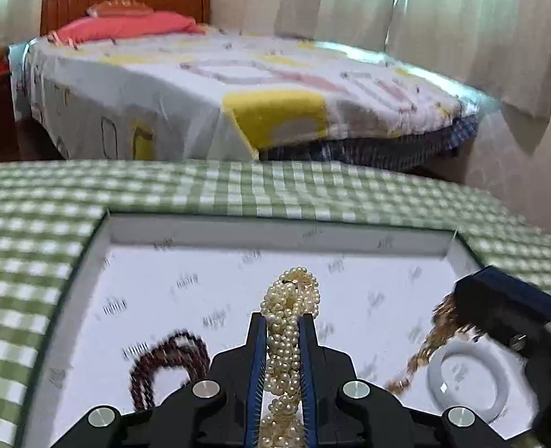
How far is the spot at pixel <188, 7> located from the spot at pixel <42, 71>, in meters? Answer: about 1.533 m
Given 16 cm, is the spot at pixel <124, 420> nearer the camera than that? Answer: yes
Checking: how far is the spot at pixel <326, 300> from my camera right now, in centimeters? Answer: about 25.5 cm
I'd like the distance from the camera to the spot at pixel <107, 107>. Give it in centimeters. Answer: about 68.5 cm
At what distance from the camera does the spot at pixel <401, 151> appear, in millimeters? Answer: about 940 mm
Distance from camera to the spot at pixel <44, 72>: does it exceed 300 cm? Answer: no
